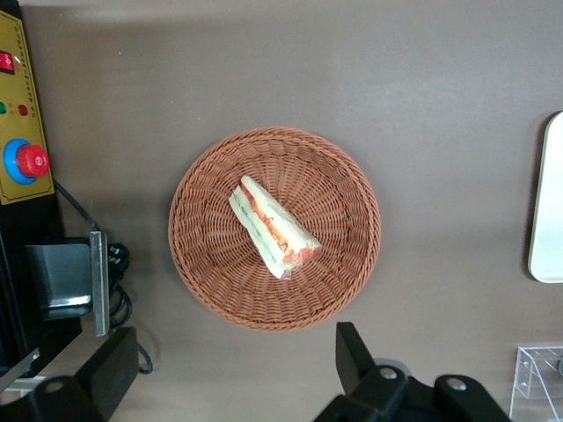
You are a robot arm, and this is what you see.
(1) Camera-to-surface at <329, 377> range (centimetres)?
Solution: ~58.5 centimetres
(2) Report the depth value at the surface at <296, 350>. Give it in centimetres.
Solution: ~57.3 centimetres
(3) What distance is the surface at <274, 162> from the camera at (centimetres)?
Solution: ~49.4 centimetres
(4) Camera distance of the surface at <285, 214> (centimetres)?
Solution: ~45.6 centimetres
